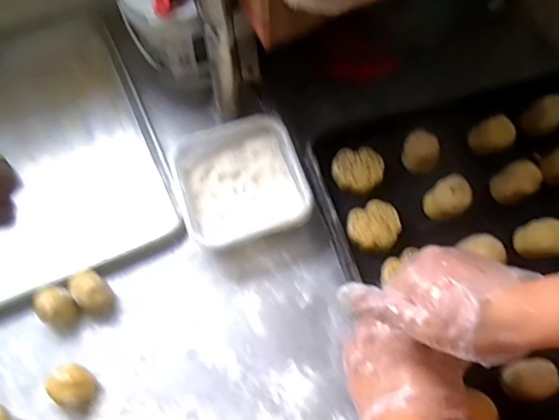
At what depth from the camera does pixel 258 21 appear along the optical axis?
51.9 cm

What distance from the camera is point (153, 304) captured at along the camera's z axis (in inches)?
25.87

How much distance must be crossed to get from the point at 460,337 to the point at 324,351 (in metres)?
0.261

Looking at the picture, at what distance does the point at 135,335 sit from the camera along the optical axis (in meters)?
0.639

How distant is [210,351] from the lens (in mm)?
634

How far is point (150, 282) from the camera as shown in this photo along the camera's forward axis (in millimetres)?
669

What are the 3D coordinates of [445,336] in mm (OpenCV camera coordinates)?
(125, 95, 399)

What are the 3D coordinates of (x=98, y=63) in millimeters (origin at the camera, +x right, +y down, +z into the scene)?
(-289, -234, 819)

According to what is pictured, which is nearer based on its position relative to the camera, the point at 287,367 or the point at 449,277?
the point at 449,277

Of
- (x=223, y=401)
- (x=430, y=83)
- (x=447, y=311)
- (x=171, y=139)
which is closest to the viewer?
(x=447, y=311)

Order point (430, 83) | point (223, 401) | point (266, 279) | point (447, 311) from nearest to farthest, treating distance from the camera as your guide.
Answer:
point (447, 311) → point (223, 401) → point (266, 279) → point (430, 83)

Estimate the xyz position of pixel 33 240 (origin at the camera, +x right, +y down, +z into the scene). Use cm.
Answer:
(-33.9, 4.2, 70.3)

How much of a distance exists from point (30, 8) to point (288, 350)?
0.660 m

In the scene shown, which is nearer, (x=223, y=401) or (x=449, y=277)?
(x=449, y=277)

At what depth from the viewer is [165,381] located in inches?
24.40

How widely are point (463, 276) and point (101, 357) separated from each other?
43.9 centimetres

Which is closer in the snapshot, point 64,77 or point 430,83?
point 64,77

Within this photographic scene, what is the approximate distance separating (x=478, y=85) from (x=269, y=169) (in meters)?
0.412

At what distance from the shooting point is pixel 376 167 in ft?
2.120

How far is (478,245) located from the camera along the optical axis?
58.1 centimetres

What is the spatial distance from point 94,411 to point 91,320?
4.20 inches

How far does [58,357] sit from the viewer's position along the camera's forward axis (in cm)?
62.1

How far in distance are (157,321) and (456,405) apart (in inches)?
14.29
